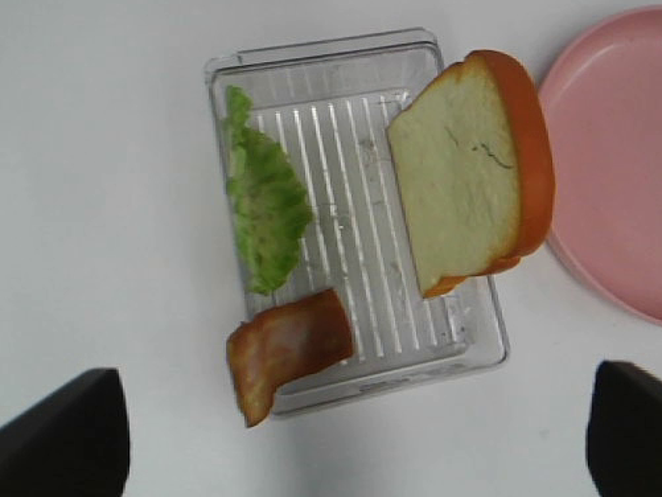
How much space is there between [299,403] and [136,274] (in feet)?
0.391

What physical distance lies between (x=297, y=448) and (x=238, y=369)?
0.094 meters

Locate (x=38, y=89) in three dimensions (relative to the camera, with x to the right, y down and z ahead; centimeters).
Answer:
(-17.2, -9.4, 39.4)

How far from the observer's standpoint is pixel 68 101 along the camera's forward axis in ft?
1.293

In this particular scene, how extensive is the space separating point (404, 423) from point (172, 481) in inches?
5.22

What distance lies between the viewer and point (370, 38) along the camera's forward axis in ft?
1.221

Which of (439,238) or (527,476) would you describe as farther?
(527,476)

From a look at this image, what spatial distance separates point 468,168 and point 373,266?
0.106 m

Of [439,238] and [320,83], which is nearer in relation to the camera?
[439,238]

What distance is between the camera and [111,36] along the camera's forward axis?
404mm

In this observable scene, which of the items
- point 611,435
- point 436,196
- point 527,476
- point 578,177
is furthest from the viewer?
point 578,177

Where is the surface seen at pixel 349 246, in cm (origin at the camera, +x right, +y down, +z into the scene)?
(1.1, -0.1, 39.5)

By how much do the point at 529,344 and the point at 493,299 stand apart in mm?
66

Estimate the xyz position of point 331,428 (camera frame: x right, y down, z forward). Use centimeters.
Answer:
(0.0, 10.3, 37.6)

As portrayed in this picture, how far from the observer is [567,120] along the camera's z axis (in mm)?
416

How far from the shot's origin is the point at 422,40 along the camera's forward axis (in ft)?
1.213

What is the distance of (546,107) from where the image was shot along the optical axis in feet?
1.338

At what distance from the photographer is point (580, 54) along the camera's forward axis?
41.3 centimetres

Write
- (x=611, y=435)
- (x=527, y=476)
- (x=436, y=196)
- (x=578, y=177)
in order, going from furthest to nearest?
(x=578, y=177) > (x=527, y=476) > (x=436, y=196) > (x=611, y=435)

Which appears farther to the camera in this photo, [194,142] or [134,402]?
[194,142]

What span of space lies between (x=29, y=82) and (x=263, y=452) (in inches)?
10.04

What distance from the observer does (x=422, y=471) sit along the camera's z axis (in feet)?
1.237

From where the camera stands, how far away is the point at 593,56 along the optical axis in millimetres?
422
